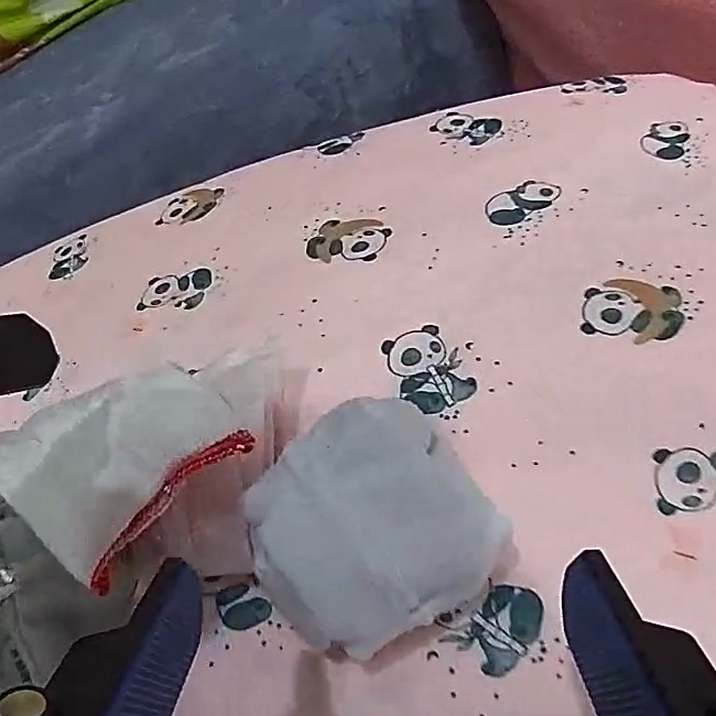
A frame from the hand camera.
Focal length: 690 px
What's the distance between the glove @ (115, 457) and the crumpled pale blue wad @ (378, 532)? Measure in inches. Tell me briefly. 2.7 in or so.
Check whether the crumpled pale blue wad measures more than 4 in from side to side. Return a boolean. False
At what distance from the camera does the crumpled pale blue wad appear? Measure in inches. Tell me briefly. 5.9 in.
